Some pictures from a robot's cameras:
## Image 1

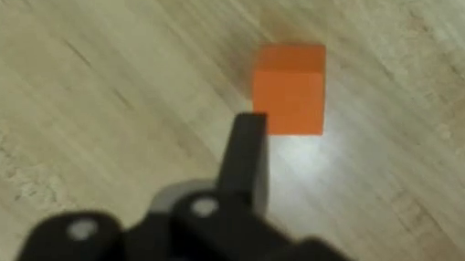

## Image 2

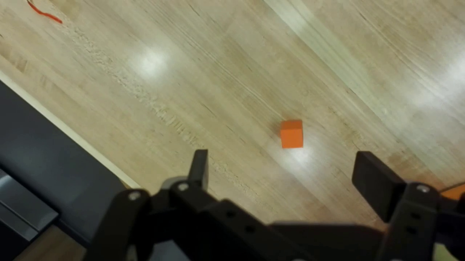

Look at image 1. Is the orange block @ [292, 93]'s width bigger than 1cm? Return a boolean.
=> True
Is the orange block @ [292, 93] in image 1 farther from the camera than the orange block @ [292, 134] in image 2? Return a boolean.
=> False
